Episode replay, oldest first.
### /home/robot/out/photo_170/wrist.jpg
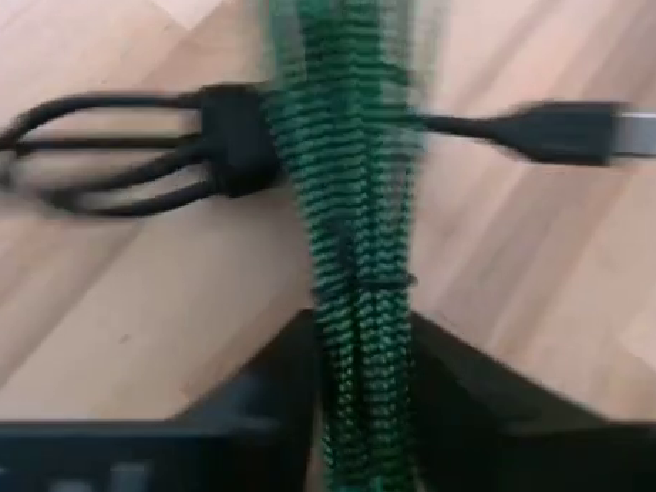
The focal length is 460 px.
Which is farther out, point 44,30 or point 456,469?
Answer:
point 44,30
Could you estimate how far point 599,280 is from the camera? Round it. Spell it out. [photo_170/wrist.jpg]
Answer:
five inches
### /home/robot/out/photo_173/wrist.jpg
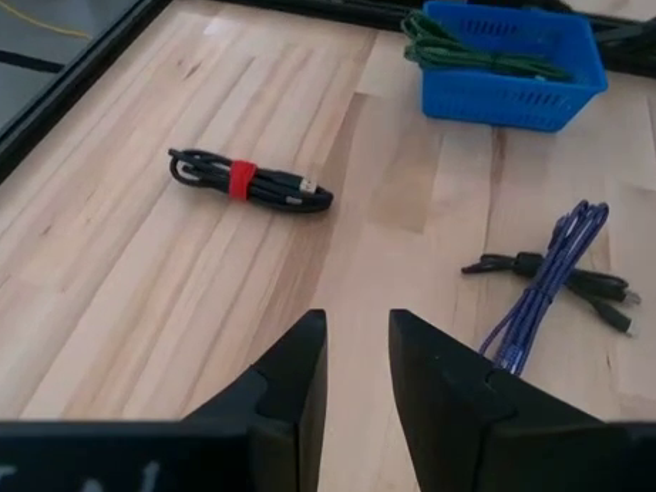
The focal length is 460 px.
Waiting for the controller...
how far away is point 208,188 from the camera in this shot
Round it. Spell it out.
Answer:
fourteen inches
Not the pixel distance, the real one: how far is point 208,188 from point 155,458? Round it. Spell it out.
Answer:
thirteen inches
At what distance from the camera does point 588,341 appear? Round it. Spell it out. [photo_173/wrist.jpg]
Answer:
twelve inches
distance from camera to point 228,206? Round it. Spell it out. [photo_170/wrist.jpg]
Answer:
four inches
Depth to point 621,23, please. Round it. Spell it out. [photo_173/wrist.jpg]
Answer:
twenty inches
